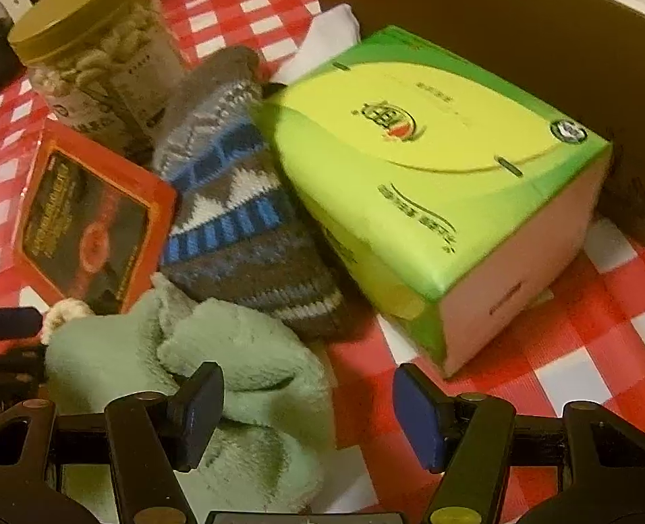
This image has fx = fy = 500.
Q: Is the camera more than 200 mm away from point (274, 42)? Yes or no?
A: yes
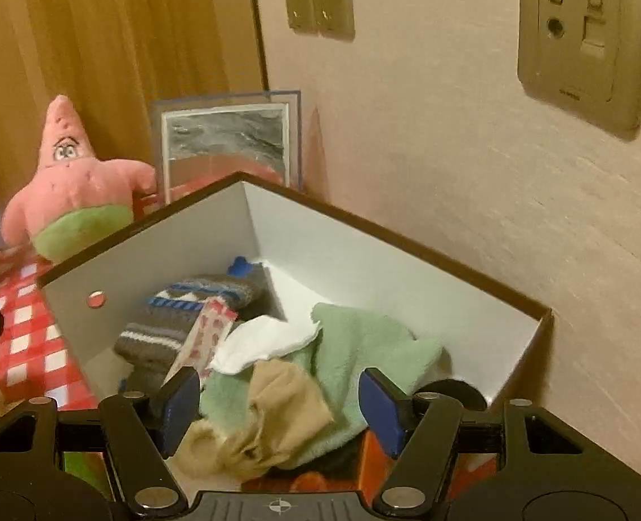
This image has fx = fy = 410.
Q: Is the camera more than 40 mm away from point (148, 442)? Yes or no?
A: yes
